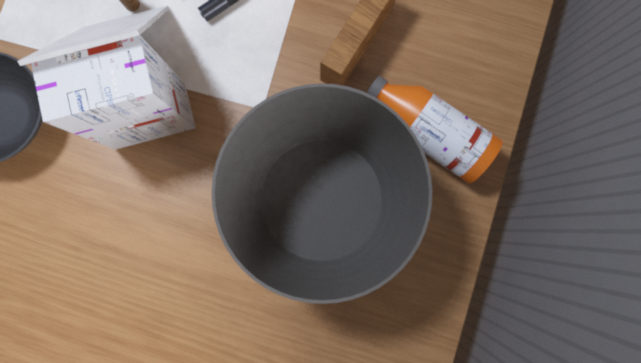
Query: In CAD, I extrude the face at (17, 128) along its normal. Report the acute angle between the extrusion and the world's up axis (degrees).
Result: 0°
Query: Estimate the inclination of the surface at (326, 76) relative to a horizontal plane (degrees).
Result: 90°
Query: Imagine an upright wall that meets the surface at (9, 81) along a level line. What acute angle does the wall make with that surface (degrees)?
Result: 54°
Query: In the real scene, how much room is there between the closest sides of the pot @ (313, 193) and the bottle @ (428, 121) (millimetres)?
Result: 28 mm
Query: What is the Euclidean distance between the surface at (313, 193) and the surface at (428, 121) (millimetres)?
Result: 170 mm
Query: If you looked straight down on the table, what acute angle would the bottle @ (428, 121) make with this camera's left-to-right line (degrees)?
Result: 35°
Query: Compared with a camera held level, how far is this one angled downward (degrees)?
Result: 84°
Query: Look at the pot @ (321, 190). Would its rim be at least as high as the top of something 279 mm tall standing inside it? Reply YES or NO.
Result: NO
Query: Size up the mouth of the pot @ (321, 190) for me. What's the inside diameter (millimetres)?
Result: 211 mm
